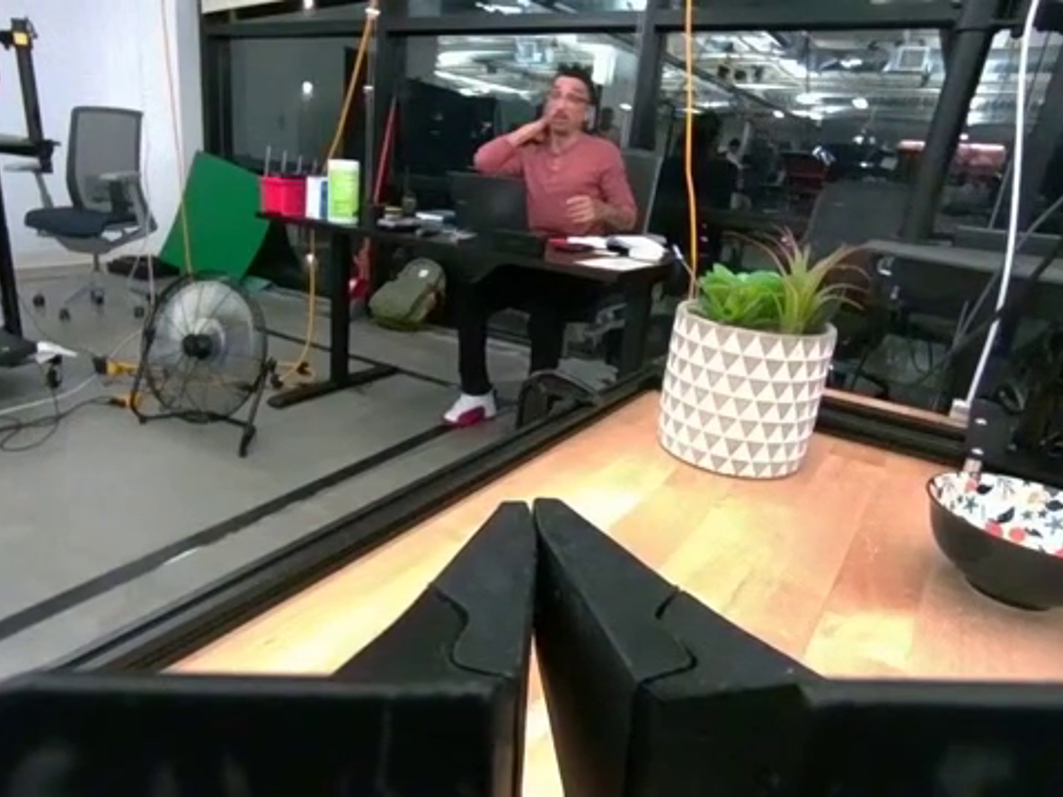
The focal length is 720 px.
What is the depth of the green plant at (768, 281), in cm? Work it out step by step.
Actual span ≈ 11.4 cm
Edge pixels: (704, 274), (845, 290)
Span in the image = √((845 - 704)² + (290 - 274)²) = 142 px
Distance = focal length × actual span / span in the image = 720 × 11.4 / 142 = 57.8 cm
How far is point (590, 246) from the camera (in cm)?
220.8
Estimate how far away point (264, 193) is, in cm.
246.5
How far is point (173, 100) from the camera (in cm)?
384.7
